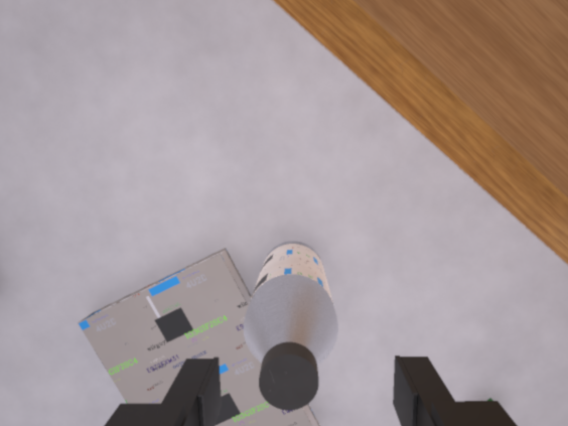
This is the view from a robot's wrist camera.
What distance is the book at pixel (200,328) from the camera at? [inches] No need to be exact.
approximately 14 inches
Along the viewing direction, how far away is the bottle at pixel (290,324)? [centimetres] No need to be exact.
approximately 20 centimetres
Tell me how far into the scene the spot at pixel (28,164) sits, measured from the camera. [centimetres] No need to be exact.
approximately 37 centimetres
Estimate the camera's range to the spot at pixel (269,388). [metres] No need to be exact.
approximately 0.18 metres
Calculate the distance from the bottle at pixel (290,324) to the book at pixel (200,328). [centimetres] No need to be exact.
approximately 18 centimetres
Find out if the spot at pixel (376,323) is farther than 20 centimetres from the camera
yes
